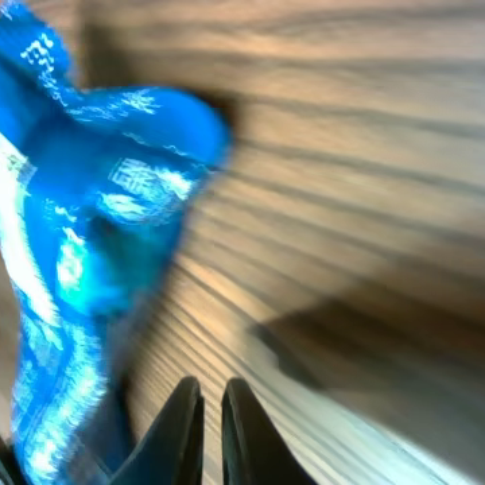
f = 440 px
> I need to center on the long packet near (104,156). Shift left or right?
left
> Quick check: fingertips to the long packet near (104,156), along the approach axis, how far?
1.7 centimeters
